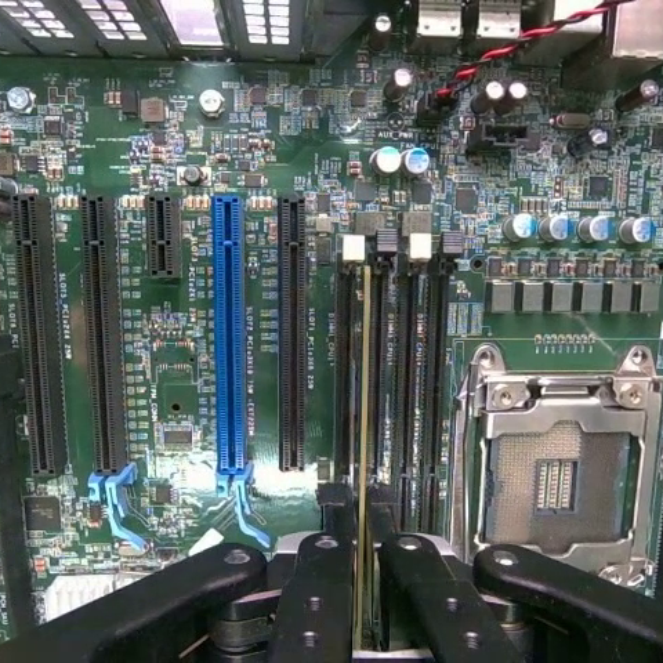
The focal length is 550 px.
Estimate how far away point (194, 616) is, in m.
0.090
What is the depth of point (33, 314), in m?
0.175
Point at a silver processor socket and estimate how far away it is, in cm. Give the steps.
Position in the image: (558, 470)
Opposite edges: (455, 452), (653, 466)
Size in pixels = sqrt((653 - 455)^2 + (466 - 452)^2) = 198 px
Actual size ≈ 7.6 cm
Depth = focal length * actual size / size in pixels = 550 * 7.6 / 198 = 21.1 cm
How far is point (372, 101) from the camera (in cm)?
17.7
